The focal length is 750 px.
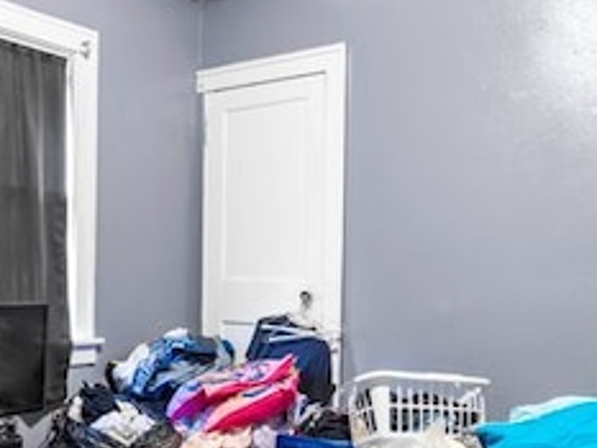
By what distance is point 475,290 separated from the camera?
341 centimetres

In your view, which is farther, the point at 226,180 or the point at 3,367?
the point at 226,180

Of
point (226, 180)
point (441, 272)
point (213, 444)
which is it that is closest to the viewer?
point (213, 444)

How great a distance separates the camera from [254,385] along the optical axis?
3144mm

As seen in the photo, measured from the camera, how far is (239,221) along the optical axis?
13.4 ft

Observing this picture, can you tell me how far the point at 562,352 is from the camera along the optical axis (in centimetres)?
319

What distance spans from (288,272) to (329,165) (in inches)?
23.2

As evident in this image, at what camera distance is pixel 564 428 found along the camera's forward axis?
215 cm

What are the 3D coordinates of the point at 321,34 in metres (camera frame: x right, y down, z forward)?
(0.10, -0.94, 3.91)

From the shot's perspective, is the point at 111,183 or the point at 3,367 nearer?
the point at 3,367

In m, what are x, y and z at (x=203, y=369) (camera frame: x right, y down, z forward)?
(-0.46, 0.71, 3.54)

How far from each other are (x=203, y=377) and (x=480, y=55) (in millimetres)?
1888

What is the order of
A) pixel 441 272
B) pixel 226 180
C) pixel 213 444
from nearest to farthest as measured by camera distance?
pixel 213 444 < pixel 441 272 < pixel 226 180

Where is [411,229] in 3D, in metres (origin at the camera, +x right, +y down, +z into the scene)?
(0.52, 0.04, 3.59)

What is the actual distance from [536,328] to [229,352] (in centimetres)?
160

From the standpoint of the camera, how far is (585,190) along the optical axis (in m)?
3.20

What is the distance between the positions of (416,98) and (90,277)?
1.78 meters

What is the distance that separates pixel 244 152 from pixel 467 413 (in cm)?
179

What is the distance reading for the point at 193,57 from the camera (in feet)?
14.2

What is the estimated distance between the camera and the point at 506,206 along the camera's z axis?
3.37m

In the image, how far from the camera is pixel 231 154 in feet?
13.6

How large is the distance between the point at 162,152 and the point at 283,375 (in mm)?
1523

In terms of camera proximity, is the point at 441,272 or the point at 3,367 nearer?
the point at 3,367
